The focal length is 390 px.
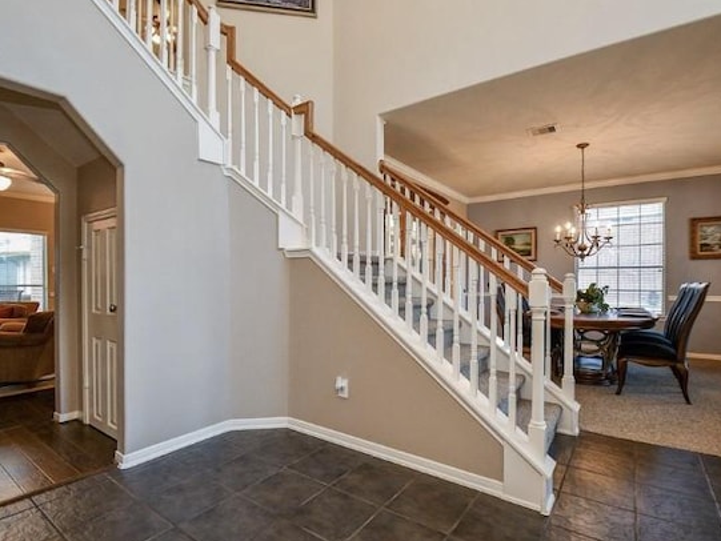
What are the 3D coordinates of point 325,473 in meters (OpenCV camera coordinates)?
(-0.21, 1.21, 2.28)

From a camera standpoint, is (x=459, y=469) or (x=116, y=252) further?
(x=116, y=252)

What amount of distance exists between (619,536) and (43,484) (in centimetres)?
296

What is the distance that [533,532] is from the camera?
5.80 feet

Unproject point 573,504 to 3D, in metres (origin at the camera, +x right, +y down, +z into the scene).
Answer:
(1.08, 1.19, 1.99)

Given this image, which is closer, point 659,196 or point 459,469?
point 459,469

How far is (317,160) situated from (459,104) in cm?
153

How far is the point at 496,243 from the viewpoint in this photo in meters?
2.88

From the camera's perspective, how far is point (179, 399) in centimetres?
260

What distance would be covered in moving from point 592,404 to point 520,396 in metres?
1.13

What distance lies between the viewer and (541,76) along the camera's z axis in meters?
3.09

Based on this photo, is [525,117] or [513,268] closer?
[525,117]

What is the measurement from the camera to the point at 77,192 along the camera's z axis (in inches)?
125

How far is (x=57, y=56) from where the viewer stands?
2072 mm

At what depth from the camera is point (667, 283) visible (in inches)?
229

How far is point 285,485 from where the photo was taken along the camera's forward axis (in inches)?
84.6

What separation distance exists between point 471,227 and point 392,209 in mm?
647

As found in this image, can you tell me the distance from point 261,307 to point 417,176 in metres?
3.79

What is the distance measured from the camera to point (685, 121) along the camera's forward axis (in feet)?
12.9

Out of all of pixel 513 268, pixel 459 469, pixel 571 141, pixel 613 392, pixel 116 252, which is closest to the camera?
pixel 459 469

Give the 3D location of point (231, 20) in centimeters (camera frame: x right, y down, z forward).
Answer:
(-134, -258, 399)

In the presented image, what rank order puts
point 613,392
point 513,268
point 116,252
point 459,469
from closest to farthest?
point 459,469 < point 116,252 < point 613,392 < point 513,268

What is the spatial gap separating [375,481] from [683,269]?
19.3 feet
